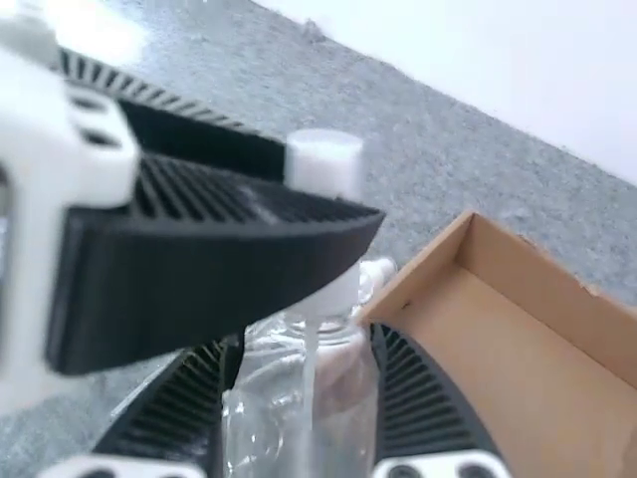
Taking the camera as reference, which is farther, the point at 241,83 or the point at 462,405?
the point at 241,83

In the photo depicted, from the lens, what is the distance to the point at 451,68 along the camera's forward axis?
0.447 m

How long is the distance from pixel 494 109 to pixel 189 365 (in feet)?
1.385

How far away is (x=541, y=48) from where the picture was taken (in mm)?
388

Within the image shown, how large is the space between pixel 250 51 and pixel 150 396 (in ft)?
1.477

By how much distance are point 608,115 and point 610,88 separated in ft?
0.077

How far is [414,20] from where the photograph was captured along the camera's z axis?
451 mm

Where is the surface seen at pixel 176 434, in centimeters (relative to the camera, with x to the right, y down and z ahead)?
(-2.8, 3.6, 8.4)

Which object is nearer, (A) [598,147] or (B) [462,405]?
(B) [462,405]

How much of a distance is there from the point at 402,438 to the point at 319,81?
1.385ft

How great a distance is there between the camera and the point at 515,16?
0.390 metres

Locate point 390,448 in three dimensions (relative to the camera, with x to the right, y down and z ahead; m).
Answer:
(0.012, 0.038, 0.082)

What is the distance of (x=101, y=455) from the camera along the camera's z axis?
75mm

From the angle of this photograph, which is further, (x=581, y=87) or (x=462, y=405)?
(x=581, y=87)

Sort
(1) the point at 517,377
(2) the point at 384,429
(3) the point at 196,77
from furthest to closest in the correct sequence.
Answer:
(3) the point at 196,77
(1) the point at 517,377
(2) the point at 384,429

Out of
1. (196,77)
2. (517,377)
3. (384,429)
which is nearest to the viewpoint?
(384,429)

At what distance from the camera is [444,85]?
18.08 inches

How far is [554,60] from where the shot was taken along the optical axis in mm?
387

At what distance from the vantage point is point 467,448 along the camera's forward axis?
0.261 ft

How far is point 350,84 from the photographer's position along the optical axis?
45.9cm

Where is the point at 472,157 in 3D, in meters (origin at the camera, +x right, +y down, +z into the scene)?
(0.132, -0.075, 0.411)

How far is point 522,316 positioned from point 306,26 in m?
0.388

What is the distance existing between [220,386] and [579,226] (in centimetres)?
36.0
